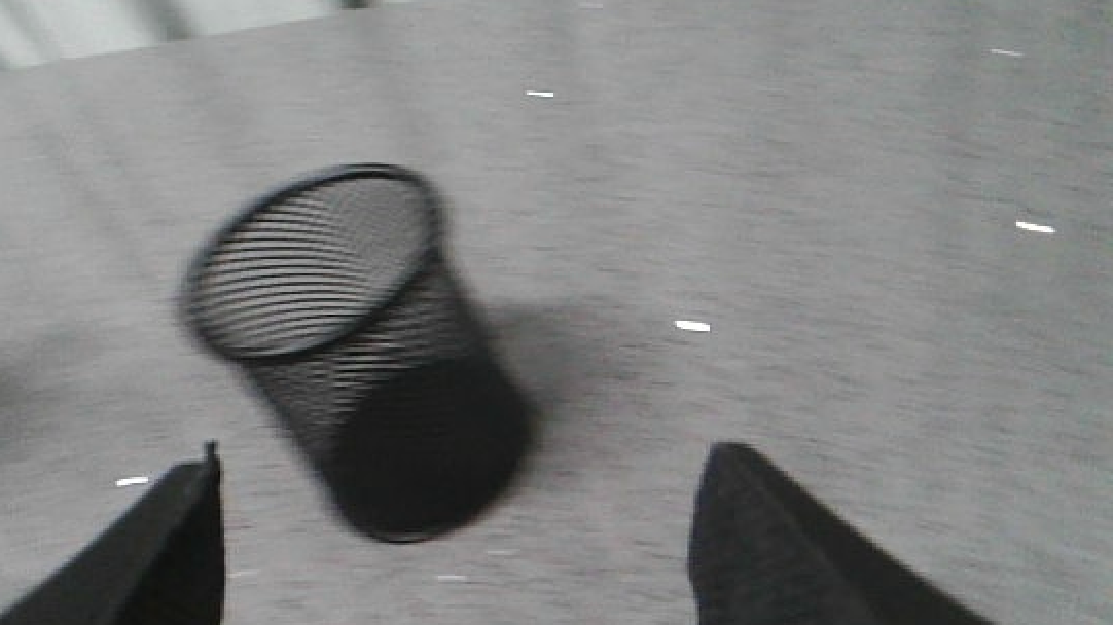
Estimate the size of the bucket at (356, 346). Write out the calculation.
Real size ~ 12.8 cm
Opposite edges: (263, 198), (502, 494)
Size in the image = sqrt((502 - 263)**2 + (494 - 198)**2) = 380 px
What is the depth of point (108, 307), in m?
0.508
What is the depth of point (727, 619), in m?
0.103
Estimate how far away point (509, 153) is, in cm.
49.8
